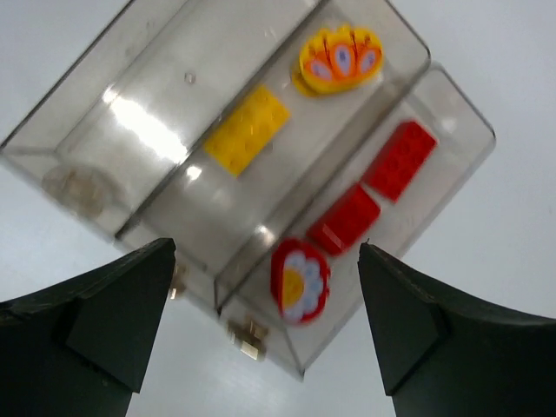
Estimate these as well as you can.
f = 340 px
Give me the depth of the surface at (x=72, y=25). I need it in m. about 0.238 metres
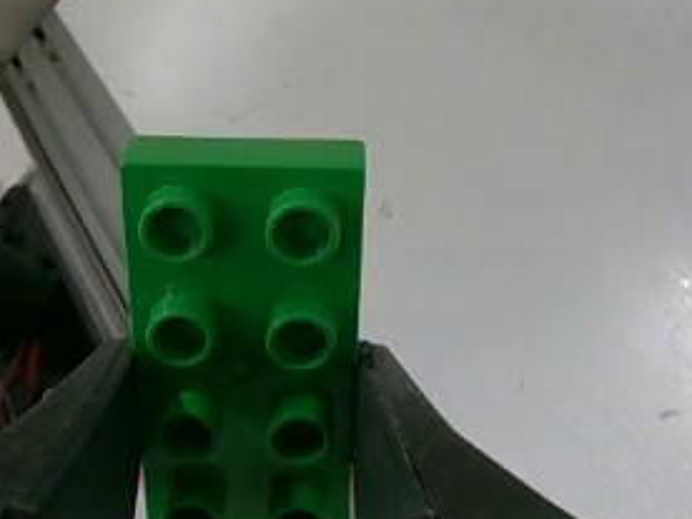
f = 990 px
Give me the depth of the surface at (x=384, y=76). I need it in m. about 0.495 metres
